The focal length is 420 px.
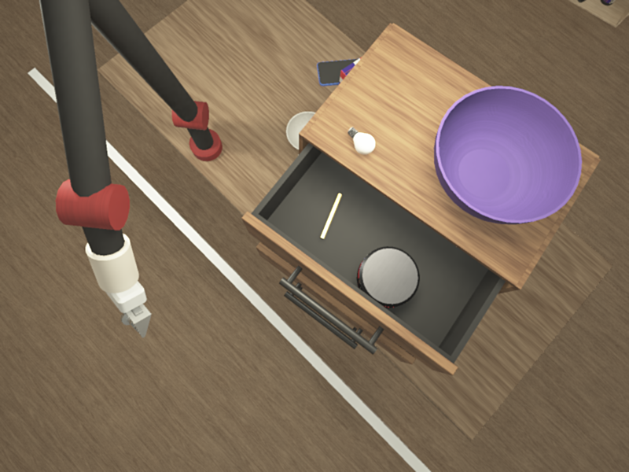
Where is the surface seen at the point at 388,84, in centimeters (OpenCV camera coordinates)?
(10.4, -21.1, 58.3)

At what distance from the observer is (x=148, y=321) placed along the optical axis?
0.65 metres

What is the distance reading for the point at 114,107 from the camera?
1797 mm

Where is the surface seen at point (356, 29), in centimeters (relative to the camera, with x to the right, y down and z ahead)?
(19.4, -95.4, 192.9)

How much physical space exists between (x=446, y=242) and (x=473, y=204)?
103mm

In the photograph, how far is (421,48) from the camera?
0.60m

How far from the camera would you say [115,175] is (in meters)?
1.73

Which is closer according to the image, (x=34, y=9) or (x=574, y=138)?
(x=574, y=138)

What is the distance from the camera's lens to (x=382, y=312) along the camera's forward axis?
1.706 ft

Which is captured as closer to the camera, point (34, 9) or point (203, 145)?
point (203, 145)

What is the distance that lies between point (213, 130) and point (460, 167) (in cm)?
67.7

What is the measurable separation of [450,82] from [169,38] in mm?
858

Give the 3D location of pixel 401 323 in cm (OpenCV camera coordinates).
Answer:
(11.1, 11.2, 53.3)

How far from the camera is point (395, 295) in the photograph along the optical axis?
1.876 feet

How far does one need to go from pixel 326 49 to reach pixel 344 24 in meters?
0.93

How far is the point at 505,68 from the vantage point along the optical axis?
1.91 meters

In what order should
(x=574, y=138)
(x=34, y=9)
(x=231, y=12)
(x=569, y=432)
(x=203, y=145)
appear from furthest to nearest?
(x=34, y=9)
(x=569, y=432)
(x=231, y=12)
(x=203, y=145)
(x=574, y=138)

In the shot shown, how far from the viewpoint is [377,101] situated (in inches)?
22.69

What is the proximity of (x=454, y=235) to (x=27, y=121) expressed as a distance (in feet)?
6.30

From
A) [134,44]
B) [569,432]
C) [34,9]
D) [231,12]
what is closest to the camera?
[134,44]

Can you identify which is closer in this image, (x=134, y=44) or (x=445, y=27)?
(x=134, y=44)

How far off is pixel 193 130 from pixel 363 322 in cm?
56.0

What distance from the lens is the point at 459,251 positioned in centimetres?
62.5
